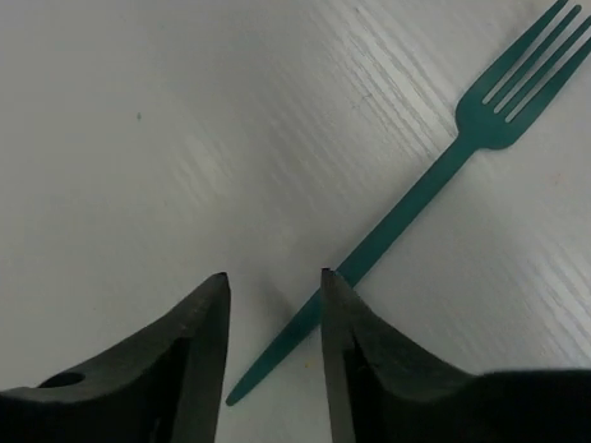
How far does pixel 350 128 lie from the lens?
179 millimetres

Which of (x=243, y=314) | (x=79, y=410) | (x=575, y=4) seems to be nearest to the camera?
(x=79, y=410)

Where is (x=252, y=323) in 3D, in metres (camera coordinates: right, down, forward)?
(-0.017, 0.039, 0.192)

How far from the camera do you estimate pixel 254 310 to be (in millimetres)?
192

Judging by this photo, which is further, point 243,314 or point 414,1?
point 243,314

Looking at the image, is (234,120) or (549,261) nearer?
(549,261)

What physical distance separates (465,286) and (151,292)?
120 mm

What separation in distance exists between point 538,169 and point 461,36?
2.01 inches

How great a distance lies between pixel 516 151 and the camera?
0.547ft

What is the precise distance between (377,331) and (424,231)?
0.279 feet

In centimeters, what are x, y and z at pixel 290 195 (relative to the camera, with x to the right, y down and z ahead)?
(-0.2, -0.9, 18.6)

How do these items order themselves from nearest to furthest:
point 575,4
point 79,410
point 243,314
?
point 79,410 → point 575,4 → point 243,314

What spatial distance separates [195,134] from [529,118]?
11.8cm

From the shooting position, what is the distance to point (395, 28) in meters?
0.174

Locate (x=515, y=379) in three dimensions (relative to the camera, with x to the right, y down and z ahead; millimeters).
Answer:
(15, 11, 34)

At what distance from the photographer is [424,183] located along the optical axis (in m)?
0.171

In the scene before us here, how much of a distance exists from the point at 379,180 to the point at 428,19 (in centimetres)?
5.7

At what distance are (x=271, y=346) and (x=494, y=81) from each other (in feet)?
0.401

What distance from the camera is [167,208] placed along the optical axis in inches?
7.80

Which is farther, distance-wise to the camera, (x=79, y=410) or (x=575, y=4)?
(x=575, y=4)

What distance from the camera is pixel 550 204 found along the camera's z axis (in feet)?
0.541

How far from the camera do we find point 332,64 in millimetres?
179

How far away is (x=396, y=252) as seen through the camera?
0.583ft
